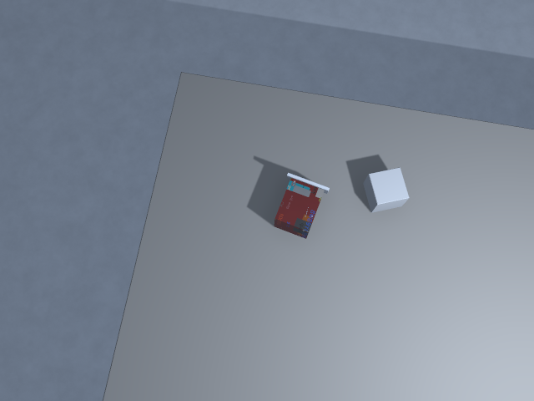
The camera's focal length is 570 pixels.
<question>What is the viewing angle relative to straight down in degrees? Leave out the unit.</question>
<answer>16</answer>
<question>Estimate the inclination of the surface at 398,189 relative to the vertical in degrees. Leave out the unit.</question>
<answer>90</answer>
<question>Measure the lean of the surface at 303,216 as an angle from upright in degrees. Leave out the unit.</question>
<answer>90</answer>
